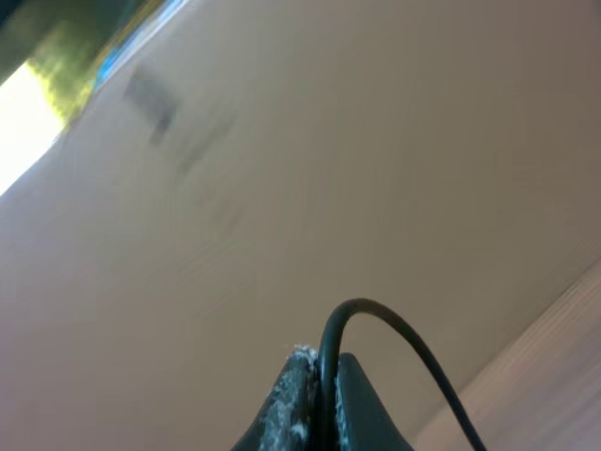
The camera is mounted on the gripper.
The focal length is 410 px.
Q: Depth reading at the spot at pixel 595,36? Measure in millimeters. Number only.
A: 578
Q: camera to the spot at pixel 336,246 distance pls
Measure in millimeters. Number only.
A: 617
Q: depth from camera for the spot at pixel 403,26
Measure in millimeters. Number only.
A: 540
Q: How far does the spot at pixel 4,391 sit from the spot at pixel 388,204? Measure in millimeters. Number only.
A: 617
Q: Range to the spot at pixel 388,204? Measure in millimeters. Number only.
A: 610
